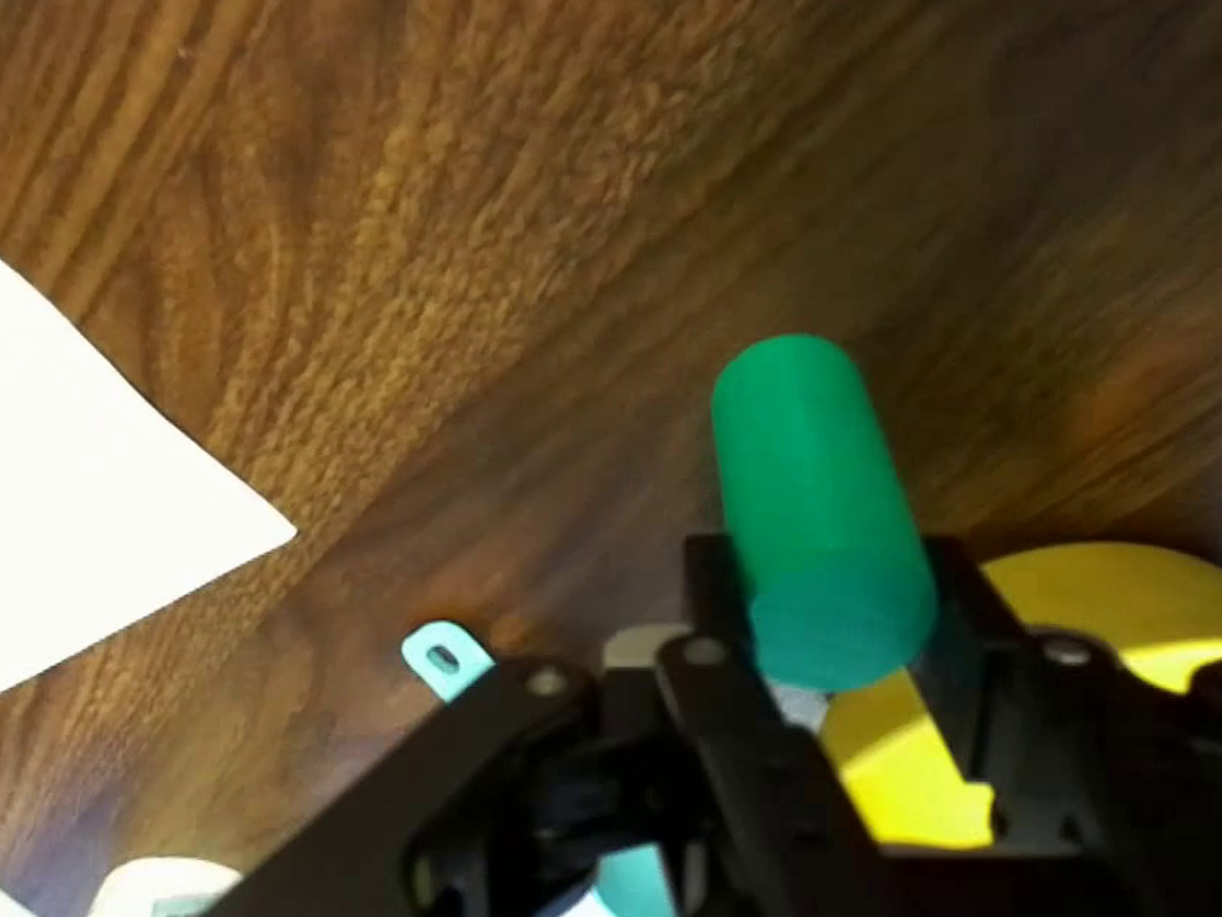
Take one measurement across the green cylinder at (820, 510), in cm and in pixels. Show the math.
Physical span ~ 2.7 cm
Opposite edges: (729, 532), (902, 492)
Apparent span = sqrt((902 - 729)**2 + (532 - 492)**2) = 178 px
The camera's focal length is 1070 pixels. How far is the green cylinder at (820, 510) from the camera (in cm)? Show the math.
Distance = focal length * physical span / apparent span = 1070 * 2.7 / 178 = 16.2 cm
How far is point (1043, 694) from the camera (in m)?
0.119
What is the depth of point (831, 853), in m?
0.086
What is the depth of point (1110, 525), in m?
0.280
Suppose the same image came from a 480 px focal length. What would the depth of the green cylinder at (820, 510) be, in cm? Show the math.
Distance = focal length * physical span / apparent span = 480 * 2.7 / 178 = 7.3 cm
